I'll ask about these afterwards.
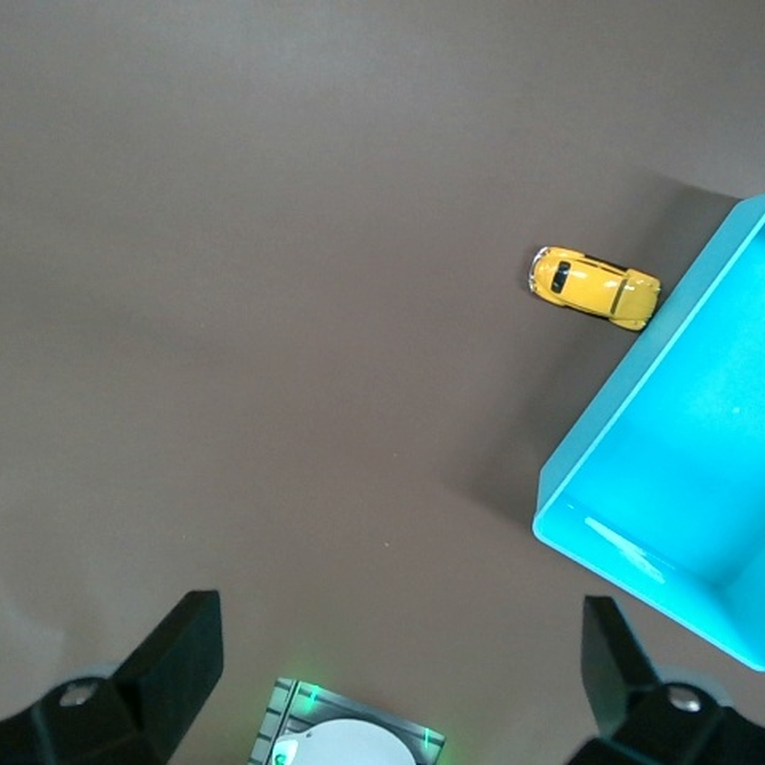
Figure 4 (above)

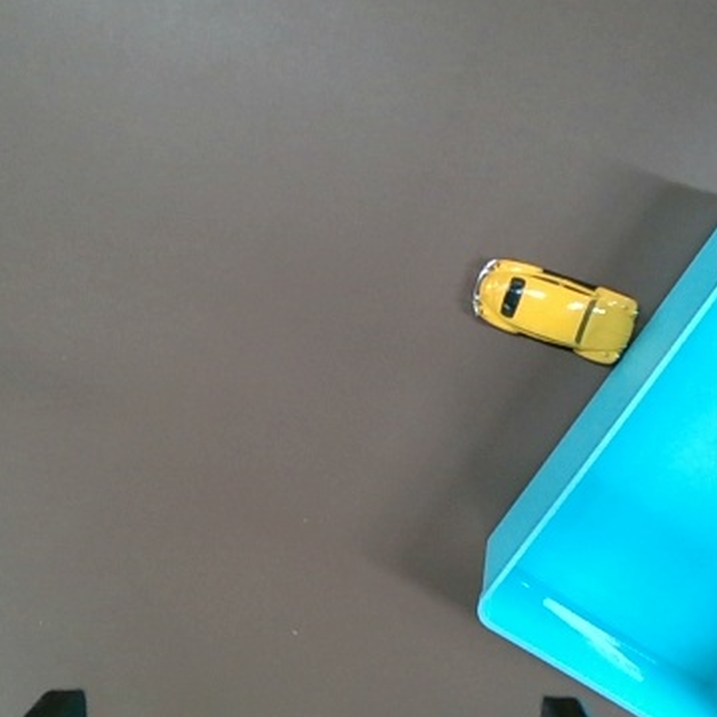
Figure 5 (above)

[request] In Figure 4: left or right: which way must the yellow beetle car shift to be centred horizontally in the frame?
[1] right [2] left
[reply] 2
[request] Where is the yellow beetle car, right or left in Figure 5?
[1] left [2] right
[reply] 2
